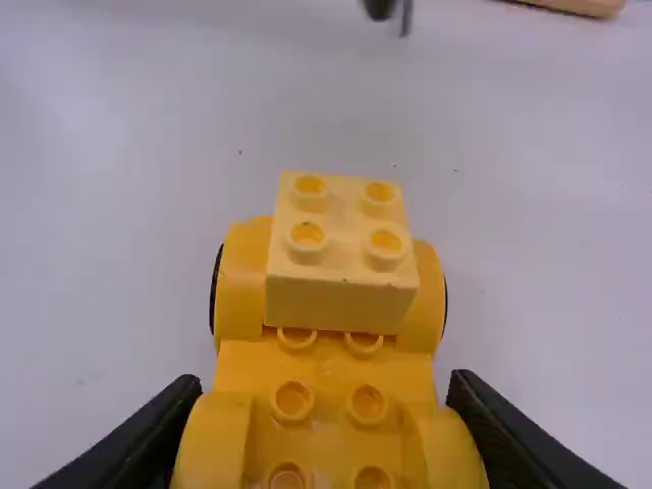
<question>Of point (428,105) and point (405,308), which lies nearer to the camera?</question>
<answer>Point (405,308).</answer>
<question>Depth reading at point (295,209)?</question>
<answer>3.7 in.</answer>
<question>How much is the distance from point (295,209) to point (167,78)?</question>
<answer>5.8 in.</answer>
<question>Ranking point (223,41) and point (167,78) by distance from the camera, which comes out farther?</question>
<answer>Point (223,41).</answer>
